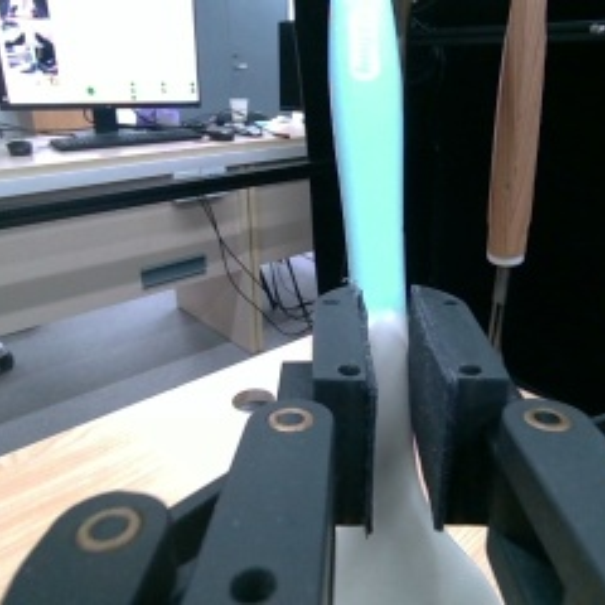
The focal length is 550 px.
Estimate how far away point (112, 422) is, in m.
0.599
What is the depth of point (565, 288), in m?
1.113
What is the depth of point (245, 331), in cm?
195.0
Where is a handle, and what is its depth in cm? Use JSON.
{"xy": [518, 109], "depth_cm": 22.4}
